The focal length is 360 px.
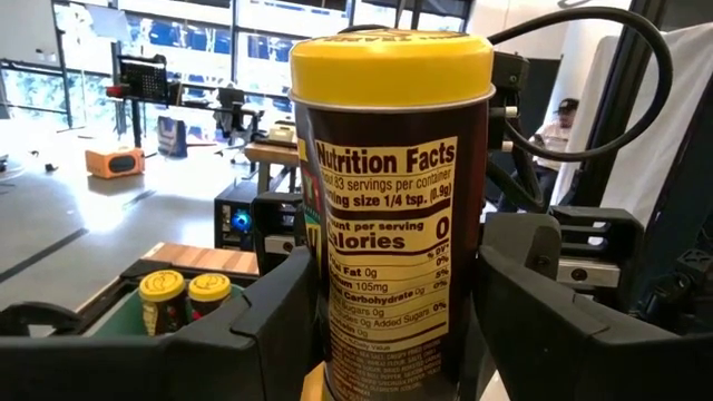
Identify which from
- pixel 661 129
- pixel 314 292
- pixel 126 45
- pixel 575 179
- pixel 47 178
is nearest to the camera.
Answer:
pixel 314 292

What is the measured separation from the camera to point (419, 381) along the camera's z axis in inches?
3.99

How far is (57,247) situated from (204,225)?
2.969 ft

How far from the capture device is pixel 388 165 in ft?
0.255

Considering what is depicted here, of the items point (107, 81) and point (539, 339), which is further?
point (107, 81)

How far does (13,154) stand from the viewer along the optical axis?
136.75 inches

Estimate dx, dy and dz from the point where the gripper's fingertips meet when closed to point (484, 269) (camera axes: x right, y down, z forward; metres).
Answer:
(0.022, -0.002, -0.016)

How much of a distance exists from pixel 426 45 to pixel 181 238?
2.827m

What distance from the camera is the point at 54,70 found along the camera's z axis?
12.469 ft

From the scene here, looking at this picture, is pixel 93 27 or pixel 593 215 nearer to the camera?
pixel 593 215

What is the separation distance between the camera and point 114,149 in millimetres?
3510

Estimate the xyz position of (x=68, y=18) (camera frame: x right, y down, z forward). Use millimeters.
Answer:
(-2990, -1905, 3663)

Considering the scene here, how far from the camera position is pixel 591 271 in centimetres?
16.8

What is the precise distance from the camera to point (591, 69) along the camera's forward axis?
8.595 feet

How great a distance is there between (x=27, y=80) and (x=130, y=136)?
119.9 centimetres

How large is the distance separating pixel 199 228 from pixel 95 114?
238.5 cm

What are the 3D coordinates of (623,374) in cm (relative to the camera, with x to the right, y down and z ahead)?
(3.8, 2.5, 5.2)

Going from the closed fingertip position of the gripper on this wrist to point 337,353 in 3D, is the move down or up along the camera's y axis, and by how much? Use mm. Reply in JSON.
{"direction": "down", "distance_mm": 25}

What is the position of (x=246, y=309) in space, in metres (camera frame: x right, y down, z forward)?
(-0.021, 0.020, 0.067)

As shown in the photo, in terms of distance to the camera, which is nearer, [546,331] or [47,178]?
[546,331]

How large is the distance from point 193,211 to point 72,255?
96.5 centimetres

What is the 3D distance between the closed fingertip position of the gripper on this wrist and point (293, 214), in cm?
11.3

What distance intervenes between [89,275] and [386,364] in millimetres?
2505

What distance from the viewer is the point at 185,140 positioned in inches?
157.06

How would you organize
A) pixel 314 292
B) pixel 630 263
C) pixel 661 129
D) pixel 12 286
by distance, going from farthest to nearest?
pixel 661 129 > pixel 12 286 > pixel 630 263 > pixel 314 292

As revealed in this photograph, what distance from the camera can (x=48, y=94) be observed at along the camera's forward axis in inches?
152.38

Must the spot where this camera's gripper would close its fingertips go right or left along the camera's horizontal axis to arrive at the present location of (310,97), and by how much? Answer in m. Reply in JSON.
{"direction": "left", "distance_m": 0.021}
